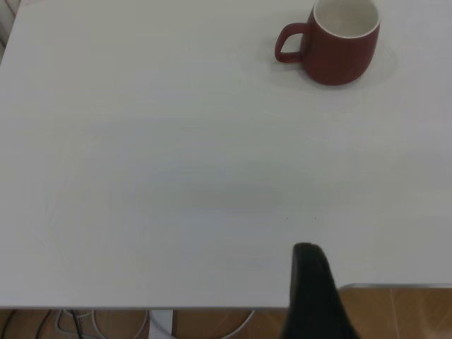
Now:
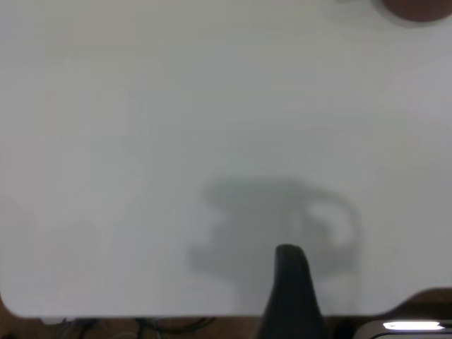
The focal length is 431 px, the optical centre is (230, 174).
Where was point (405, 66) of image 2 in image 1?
[323, 114]
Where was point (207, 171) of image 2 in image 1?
[160, 179]
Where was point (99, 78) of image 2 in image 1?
[80, 105]
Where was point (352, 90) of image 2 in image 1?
[284, 126]
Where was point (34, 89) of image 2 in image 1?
[20, 108]
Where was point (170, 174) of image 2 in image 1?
[127, 180]
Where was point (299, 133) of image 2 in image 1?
[242, 154]
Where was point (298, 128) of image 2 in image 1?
[241, 151]
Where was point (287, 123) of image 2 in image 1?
[232, 147]
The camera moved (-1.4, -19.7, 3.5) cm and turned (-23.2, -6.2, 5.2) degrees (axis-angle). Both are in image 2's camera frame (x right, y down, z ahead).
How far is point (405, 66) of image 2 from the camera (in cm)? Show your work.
Same point in image 1: (323, 114)
Lens distortion: small
Without the rotation = (323, 114) rotated by (23.2, 6.2, -5.2) degrees = (378, -105)
Parallax in y = -105 - 66 = -171 px
Pixels from centre = -105 - 174 = -279 px
Depth = (focal length * move down - pixels from centre * move ahead) / parallax = (431 * (-19.7) - (-279) * 3.5) / (-171) = (-8490.7 - (-976.5)) / (-171) = -7514.2 / (-171) = 43.9 cm
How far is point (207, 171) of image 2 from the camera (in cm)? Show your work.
Same point in image 1: (160, 179)
Lens distortion: small
Without the rotation = (160, 179) rotated by (23.2, 6.2, -5.2) degrees = (197, 1)
Parallax in y = 1 - 171 = -170 px
Pixels from centre = 1 - 174 = -173 px
Depth = (focal length * move down - pixels from centre * move ahead) / parallax = (431 * (-19.7) - (-173) * 3.5) / (-170) = (-8490.7 - (-605.5)) / (-170) = -7885.2 / (-170) = 46.4 cm
